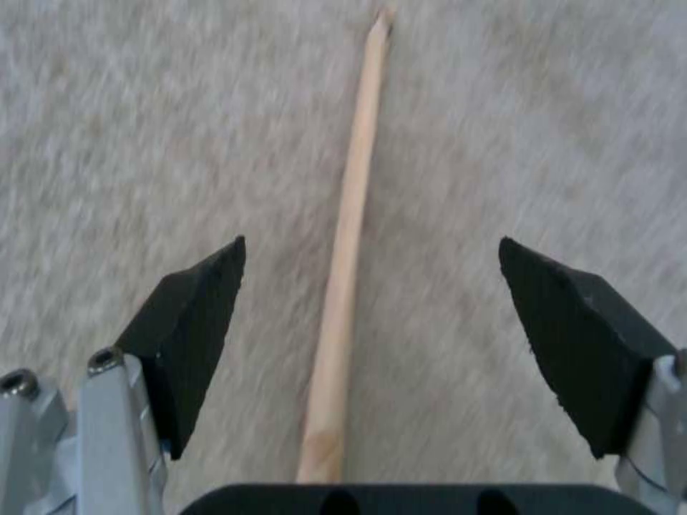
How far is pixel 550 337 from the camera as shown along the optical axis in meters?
0.103

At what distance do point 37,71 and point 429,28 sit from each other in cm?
28.5

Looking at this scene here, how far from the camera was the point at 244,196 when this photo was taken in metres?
0.207

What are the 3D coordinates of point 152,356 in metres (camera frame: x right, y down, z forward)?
(-0.043, 0.016, 0.076)

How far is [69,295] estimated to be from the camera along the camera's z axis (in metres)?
0.177

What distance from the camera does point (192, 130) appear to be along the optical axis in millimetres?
225

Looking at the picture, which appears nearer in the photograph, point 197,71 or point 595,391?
point 595,391

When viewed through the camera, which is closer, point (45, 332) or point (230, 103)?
point (45, 332)

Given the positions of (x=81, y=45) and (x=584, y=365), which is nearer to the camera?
(x=584, y=365)

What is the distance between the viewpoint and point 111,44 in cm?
24.9

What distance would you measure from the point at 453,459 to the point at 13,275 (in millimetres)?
232

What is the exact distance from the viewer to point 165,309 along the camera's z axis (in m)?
0.088

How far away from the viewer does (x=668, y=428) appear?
0.234 feet

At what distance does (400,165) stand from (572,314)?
143 mm

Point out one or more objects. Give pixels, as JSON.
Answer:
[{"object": "stick", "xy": [343, 286]}]

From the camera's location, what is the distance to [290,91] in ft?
0.794

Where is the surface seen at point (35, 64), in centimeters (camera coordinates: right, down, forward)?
(-21.4, -10.0, 23.6)

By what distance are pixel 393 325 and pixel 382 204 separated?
0.060m
